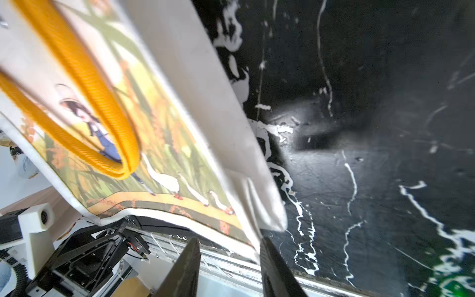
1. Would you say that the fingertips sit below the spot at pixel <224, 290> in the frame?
no
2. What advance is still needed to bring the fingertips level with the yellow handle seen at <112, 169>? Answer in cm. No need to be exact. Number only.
8
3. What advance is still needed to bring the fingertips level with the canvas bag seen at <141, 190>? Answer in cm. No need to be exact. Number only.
10
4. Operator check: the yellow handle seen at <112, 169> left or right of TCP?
left
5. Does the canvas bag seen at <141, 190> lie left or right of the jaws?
left
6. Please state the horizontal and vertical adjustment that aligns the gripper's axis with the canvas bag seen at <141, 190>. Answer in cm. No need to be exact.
left: 11 and down: 4
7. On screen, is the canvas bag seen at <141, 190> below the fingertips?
no
